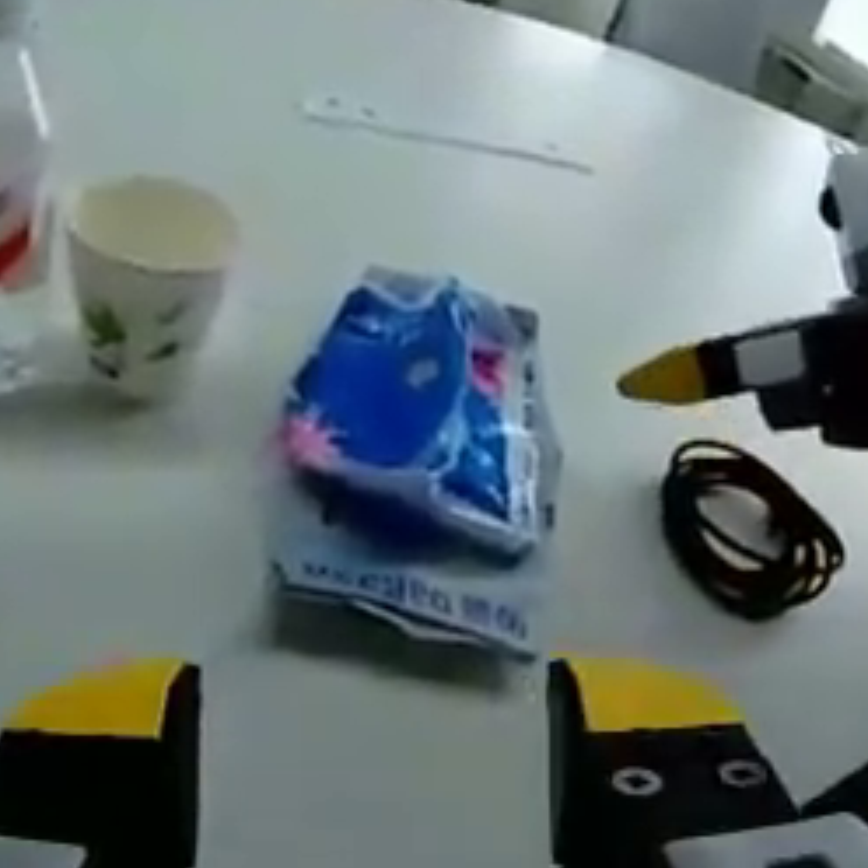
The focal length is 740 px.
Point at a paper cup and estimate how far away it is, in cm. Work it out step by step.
Pixel: (148, 236)
Opposite edges: (109, 388), (166, 178)
Size in the image = sqrt((166 - 109)^2 + (388 - 178)^2) = 218 px
Physical size: about 9.2 cm
Depth = focal length * physical size / size in the image = 740 * 9.2 / 218 = 31.2 cm
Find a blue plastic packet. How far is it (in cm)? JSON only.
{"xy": [411, 404], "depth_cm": 32.3}
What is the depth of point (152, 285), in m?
0.263
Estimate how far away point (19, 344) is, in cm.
27.9
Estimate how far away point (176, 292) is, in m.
0.268
